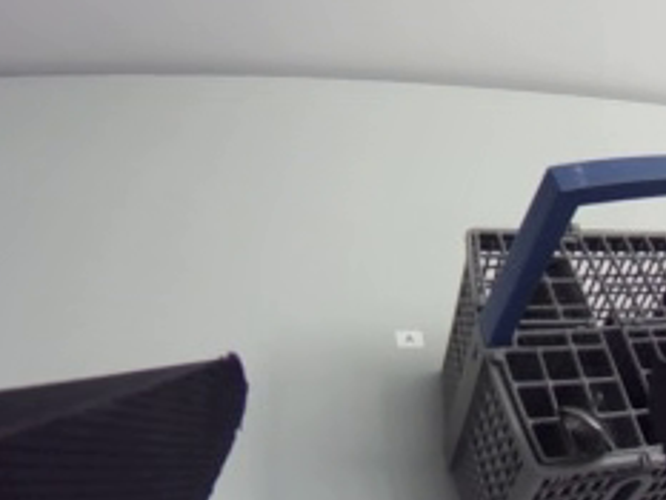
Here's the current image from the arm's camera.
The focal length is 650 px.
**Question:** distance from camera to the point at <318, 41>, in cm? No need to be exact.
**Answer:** 69 cm or so.

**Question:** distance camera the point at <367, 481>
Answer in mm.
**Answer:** 357 mm.

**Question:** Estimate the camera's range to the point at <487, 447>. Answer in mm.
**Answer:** Roughly 295 mm.

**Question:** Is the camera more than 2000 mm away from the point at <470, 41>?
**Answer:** No

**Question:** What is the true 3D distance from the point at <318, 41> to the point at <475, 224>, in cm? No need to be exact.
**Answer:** Close to 30 cm.

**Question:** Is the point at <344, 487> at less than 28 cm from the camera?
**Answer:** No

